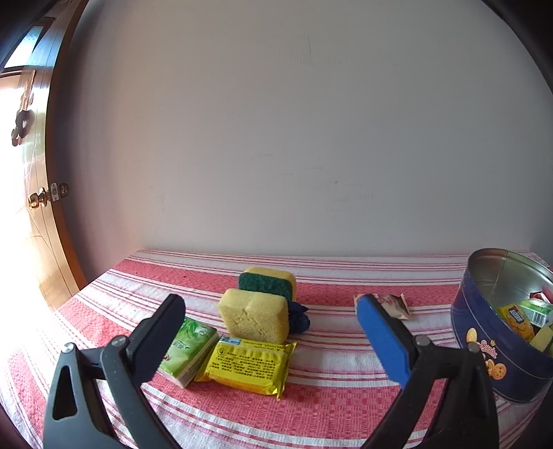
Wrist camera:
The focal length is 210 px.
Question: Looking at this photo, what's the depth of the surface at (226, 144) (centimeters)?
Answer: 35.3

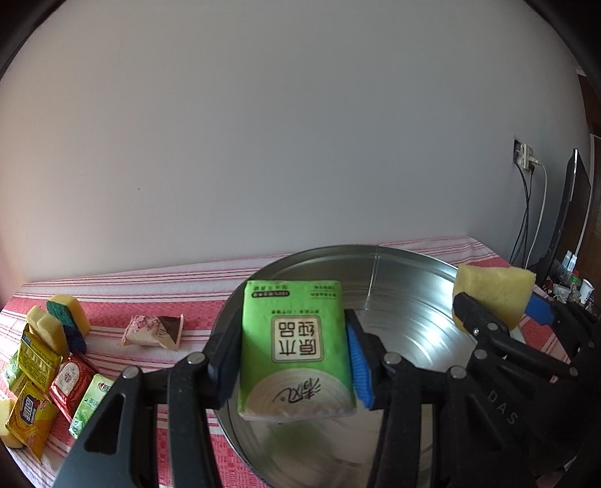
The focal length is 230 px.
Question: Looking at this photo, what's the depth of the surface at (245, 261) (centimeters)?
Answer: 35.2

